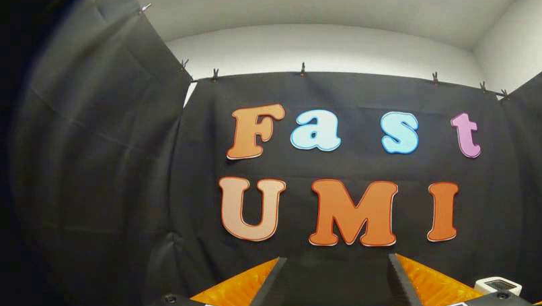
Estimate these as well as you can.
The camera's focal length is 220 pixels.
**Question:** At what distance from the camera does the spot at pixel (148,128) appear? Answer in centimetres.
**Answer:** The camera is 91 cm from the spot at pixel (148,128).

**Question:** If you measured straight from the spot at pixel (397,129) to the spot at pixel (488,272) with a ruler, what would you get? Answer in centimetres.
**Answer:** It comes to 91 cm.

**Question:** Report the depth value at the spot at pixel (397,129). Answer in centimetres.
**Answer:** That's 83 cm.

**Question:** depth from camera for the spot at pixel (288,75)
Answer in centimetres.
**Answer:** Maybe 113 cm.

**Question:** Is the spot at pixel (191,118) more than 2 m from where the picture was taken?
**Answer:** no

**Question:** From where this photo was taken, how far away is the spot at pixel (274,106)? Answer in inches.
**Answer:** Approximately 41 in.

